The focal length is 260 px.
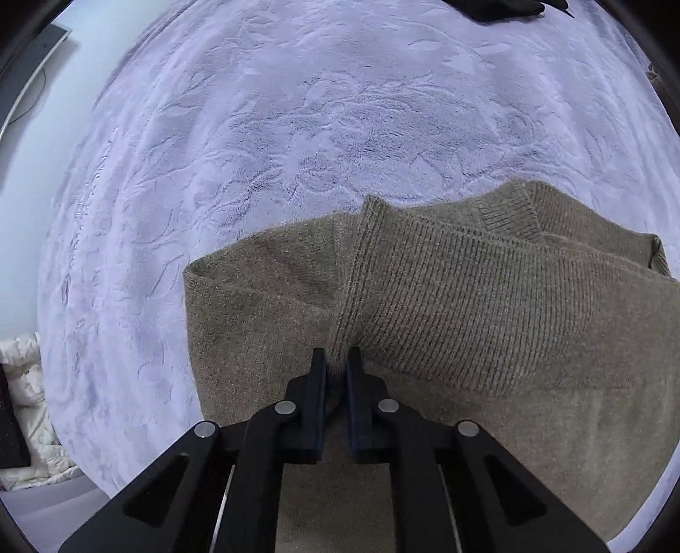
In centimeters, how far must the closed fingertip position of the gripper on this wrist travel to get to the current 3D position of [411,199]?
9.3

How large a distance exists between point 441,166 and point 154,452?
0.31 m

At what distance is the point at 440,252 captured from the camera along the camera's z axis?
10.9 cm

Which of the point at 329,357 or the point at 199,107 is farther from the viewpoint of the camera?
the point at 199,107

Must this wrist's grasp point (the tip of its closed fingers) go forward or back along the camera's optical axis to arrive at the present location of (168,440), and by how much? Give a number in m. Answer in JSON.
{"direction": "forward", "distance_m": 0.027}

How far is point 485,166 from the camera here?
0.12m

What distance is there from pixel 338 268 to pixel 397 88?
13.5 cm

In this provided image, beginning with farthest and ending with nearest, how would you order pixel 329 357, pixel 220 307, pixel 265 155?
pixel 265 155
pixel 220 307
pixel 329 357

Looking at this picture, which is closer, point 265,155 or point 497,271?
point 497,271

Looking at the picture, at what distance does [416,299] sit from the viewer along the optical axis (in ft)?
0.35

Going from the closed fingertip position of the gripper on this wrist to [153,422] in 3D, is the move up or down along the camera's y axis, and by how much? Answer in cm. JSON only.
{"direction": "down", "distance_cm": 7.5}

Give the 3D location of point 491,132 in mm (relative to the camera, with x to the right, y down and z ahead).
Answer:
(100, -101, 124)

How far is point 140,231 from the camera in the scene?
162 mm

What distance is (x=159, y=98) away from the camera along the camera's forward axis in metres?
0.18

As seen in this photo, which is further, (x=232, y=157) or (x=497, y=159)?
(x=232, y=157)

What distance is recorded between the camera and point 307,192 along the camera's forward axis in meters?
0.14

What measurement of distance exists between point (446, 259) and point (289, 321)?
0.08 metres

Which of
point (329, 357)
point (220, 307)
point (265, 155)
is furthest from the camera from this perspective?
point (265, 155)

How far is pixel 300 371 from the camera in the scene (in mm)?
113

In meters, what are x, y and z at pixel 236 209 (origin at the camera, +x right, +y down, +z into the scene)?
(-0.060, -0.049, 0.146)

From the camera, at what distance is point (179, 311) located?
0.515ft

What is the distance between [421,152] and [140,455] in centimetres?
34.5

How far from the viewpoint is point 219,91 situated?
0.16 m

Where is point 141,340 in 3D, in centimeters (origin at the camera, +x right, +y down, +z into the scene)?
(-15.5, 4.1, 16.5)

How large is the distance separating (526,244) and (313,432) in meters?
0.13

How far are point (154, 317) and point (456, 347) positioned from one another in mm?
196

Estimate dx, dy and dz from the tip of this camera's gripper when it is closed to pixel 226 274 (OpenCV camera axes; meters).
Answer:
(-0.058, -0.045, 0.000)
